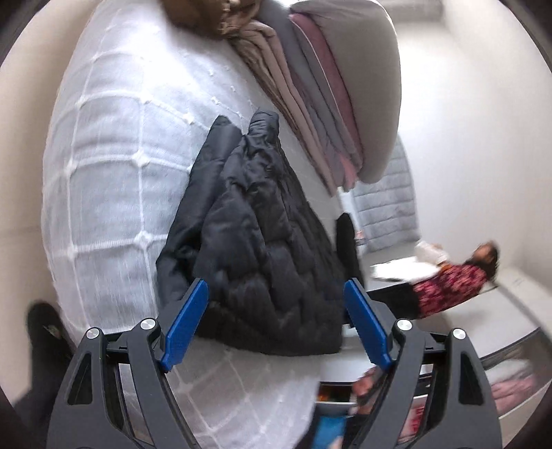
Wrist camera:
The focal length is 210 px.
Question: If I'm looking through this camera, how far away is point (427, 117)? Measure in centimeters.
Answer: 152.9 centimeters

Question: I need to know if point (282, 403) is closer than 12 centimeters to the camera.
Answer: nope

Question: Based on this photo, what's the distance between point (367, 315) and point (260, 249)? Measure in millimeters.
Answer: 115 millimeters

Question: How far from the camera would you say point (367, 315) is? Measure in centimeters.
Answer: 8.3 centimeters

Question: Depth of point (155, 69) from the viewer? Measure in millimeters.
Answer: 171 millimeters

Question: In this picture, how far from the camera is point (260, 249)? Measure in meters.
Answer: 0.183 meters

